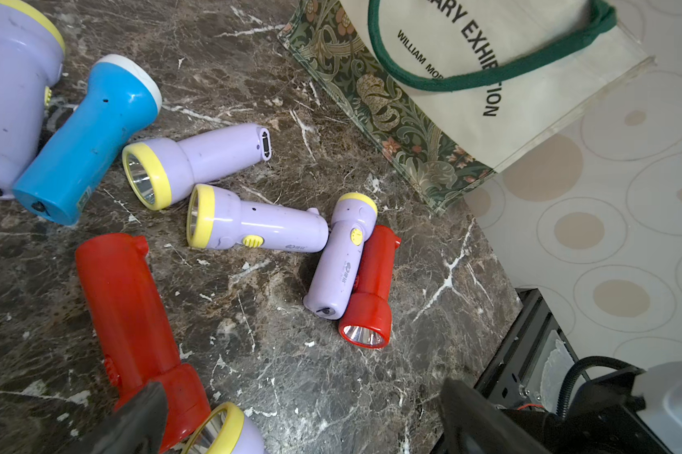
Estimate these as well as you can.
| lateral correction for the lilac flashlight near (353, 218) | right |
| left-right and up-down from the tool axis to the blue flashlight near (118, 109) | 129 mm left, 78 mm up |
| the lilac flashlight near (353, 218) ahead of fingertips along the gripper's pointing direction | 189 mm |
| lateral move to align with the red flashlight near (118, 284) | 107 mm left |
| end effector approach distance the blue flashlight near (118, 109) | 149 mm |
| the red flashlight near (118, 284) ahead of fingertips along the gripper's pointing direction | 71 mm |
